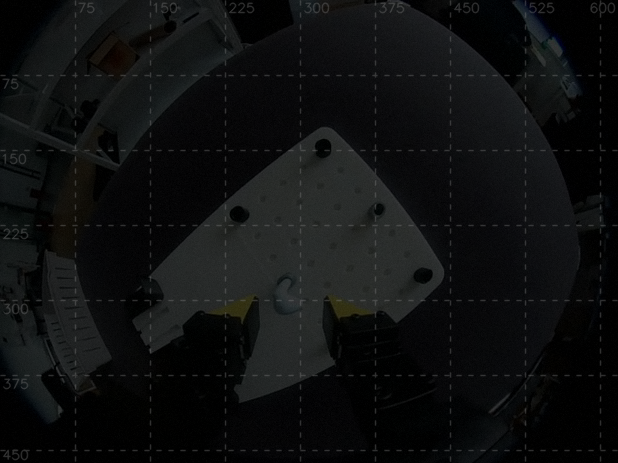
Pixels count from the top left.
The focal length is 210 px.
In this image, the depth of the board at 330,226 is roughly 14.7 centimetres.
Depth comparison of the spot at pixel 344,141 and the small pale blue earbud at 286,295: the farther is the spot at pixel 344,141.
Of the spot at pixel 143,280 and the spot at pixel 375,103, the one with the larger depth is the spot at pixel 375,103.
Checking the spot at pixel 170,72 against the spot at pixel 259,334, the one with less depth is the spot at pixel 259,334.
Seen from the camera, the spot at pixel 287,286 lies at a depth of 13.6 centimetres.
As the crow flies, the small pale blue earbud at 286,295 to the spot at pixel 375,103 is 18.3 centimetres.
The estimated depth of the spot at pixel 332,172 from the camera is 15.2 centimetres.
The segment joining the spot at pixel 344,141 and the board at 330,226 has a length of 7.1 centimetres.
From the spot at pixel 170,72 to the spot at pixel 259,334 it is 41.7 centimetres.
